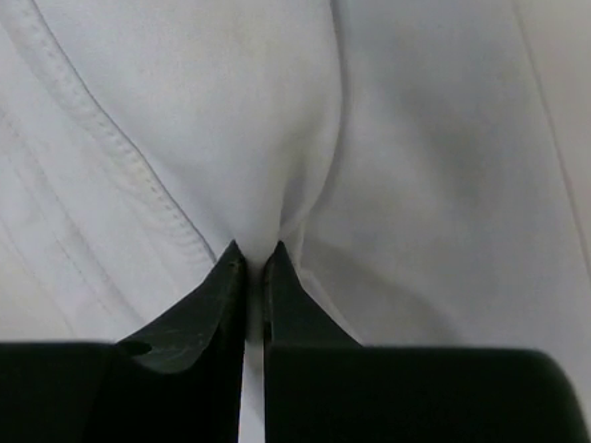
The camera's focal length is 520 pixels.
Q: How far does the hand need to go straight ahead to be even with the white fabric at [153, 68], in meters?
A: Approx. 0.033m
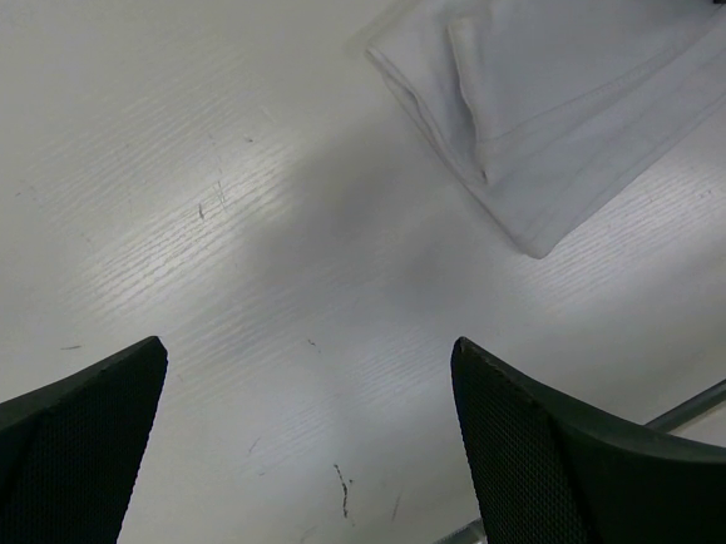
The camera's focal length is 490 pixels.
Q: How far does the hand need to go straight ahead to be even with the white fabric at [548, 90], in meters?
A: Approx. 0.184m
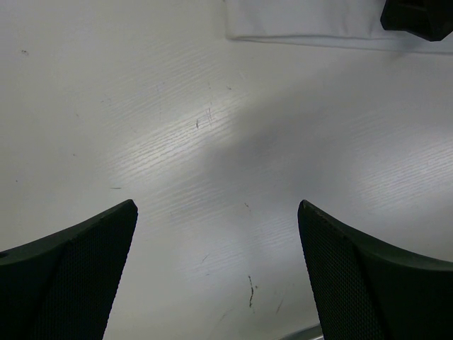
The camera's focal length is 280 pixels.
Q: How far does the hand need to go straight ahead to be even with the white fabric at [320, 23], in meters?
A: Approx. 0.202m
